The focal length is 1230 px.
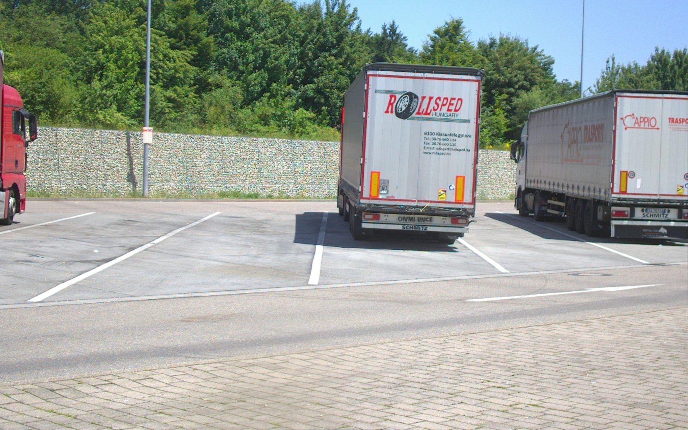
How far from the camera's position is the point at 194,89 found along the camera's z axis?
173 ft

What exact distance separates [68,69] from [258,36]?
11.3m

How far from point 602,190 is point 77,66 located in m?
25.6

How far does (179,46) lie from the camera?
176 feet

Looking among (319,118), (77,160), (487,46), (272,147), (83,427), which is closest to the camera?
(83,427)

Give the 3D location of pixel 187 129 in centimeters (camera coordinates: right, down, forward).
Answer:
(-647, -337, 5160)

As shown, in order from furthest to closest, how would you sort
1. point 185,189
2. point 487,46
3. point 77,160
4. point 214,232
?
point 487,46
point 185,189
point 77,160
point 214,232

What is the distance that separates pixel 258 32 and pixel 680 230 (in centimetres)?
2946

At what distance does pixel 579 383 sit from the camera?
9.05m

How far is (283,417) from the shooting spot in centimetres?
743

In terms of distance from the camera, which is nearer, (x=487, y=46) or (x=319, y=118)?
(x=319, y=118)

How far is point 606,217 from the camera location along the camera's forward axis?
34.3 metres

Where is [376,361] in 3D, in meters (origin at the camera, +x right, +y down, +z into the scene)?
(0.28, 1.18, 9.70)

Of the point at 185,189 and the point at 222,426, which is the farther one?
the point at 185,189

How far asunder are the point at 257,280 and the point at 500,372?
10233 millimetres

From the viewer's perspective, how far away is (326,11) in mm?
59980

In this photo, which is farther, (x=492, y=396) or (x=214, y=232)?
(x=214, y=232)

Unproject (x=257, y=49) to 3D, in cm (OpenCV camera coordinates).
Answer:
(-388, -738, 5682)

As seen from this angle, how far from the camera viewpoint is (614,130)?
33079mm

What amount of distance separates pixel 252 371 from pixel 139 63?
4352 cm

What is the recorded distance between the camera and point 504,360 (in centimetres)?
988

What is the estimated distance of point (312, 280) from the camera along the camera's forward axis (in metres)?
19.6

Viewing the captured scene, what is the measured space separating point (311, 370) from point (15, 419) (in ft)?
8.44
